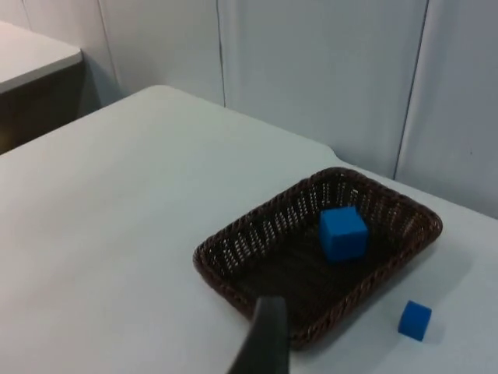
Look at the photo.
A horizontal scan of the image sees the cube at (342, 232) before the wrists. At which edge, left or right, does the scan finish? Answer in JSON. Answer: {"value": "left"}
A rope from the camera is just long enough to reach the cube at (342, 232). Would it reach the wrists too? Answer in JSON. Answer: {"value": "yes"}
Quick one: tapping the cube at (342, 232) to move it nearer the wrists. right or left side, as seen in the image? Answer in JSON. Answer: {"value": "right"}
Which statement about distance from the camera is true: the wrists is nearer or the cube at (342, 232) is nearer? Answer in JSON. Answer: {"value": "the wrists is nearer"}
